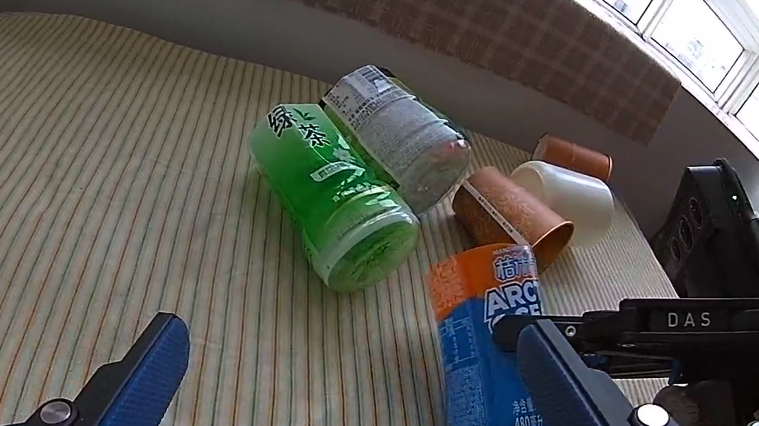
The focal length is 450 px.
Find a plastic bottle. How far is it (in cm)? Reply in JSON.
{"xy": [410, 141], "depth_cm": 29.2}
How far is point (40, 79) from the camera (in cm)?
29.2
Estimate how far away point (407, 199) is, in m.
0.319
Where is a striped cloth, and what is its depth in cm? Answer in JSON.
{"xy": [50, 181], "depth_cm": 24.0}
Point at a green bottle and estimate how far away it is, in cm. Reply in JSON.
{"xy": [356, 227], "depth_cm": 23.8}
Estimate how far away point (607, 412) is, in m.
0.070
